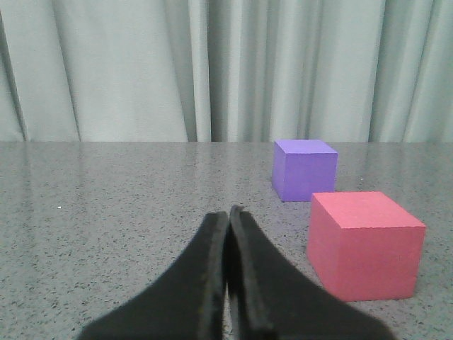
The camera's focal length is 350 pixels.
Query: Under the rule 'ignore the purple cube near (304, 169) unless it is the nearer of it and the pink-red cube near (364, 249) to the lens', is the purple cube near (304, 169) ignored?
Result: Yes.
Query: If the gripper traveled in a straight line from the camera to each object, which trip would be longer, the pink-red cube near (364, 249) or the purple cube near (304, 169)?
Result: The purple cube.
Query: If you cropped rows off the bottom of the photo one at a time, which of the purple cube near (304, 169) or the pink-red cube near (364, 249) would disappear first?
Result: The pink-red cube.
Query: If this photo were mirrored left to right, would the pink-red cube near (364, 249) end up on the left half?
Result: Yes.
